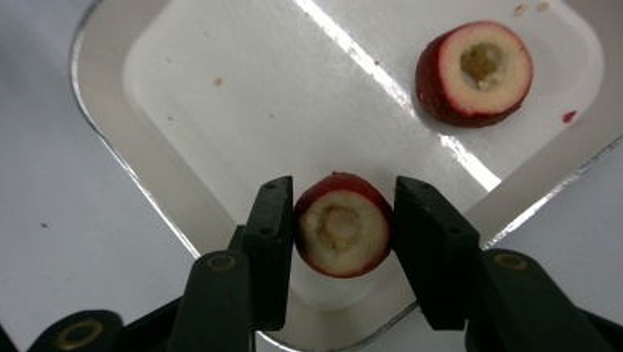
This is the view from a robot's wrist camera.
Based on this photo, what's the distance between the surface at <401, 244> and the surface at <172, 50>, in metres? Roughly is fine.
Answer:
0.11 metres
How far is the surface at <454, 215> away from the surface at <130, 122>, in metres? Roughly is fine.
Answer:
0.12 metres
So how far away from us is the surface at <172, 50> in this picture, in metres? Roughly is fine.
Answer:
0.14 metres
